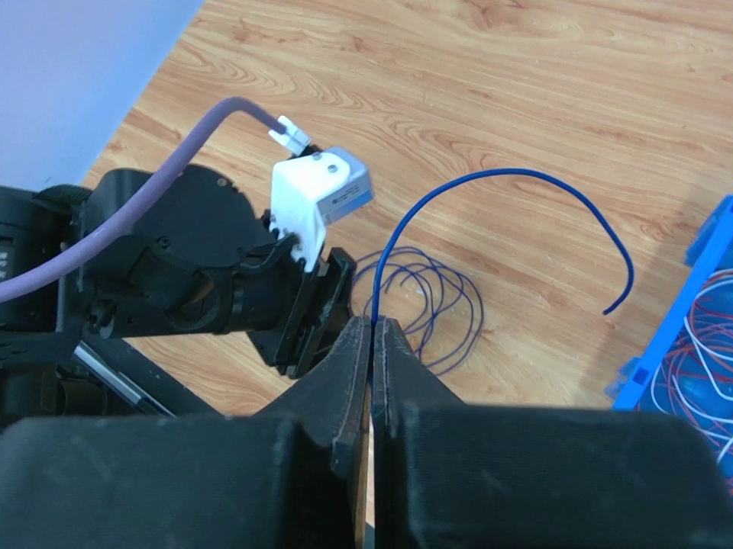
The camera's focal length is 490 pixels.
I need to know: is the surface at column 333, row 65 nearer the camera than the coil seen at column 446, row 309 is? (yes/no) no
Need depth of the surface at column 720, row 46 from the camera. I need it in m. approx. 0.480 metres
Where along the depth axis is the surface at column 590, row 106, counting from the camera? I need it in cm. approx. 50.3 centimetres
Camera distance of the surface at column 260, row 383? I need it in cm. approx. 52.0 centimetres
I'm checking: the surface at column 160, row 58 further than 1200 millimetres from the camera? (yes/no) no
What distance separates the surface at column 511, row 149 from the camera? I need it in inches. approx. 20.3 inches
